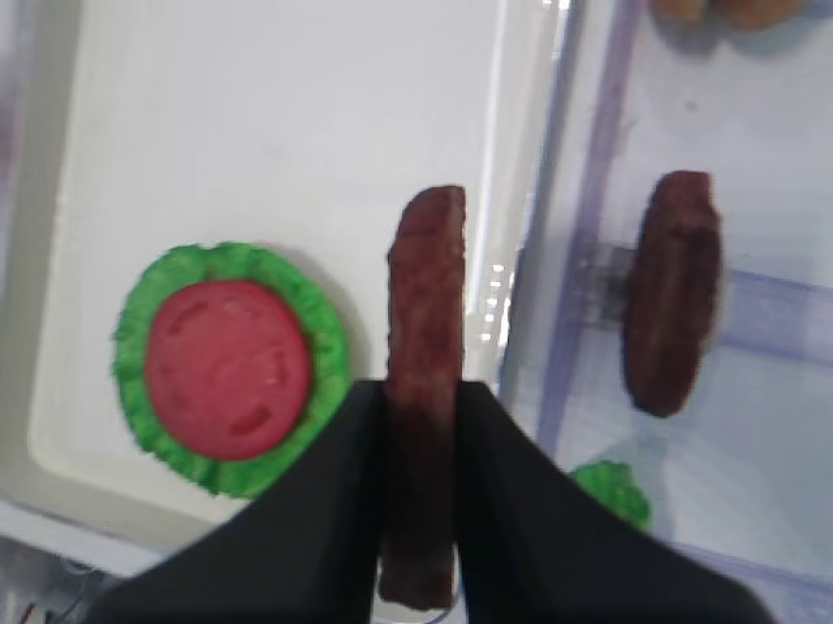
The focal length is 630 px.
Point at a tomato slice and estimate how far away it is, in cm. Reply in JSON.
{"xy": [227, 363], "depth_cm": 28.8}
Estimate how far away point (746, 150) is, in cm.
27.7
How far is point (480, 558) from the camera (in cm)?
8.5
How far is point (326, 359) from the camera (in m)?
0.286
